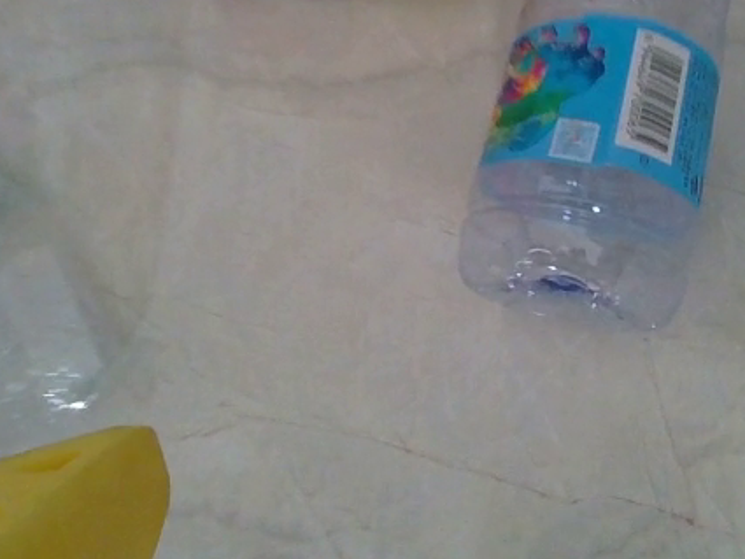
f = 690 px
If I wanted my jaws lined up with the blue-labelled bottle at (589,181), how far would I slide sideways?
right 3.2 centimeters
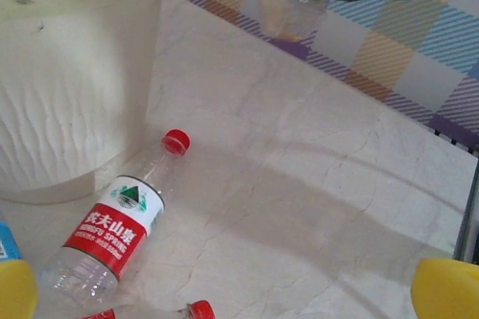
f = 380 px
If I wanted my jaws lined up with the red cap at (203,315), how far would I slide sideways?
left 1.5 centimeters
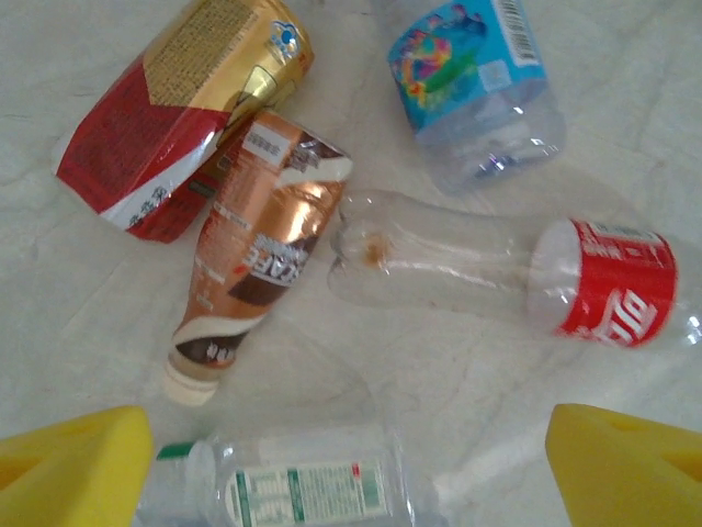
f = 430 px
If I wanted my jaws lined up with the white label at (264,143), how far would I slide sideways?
left 3.8 centimeters
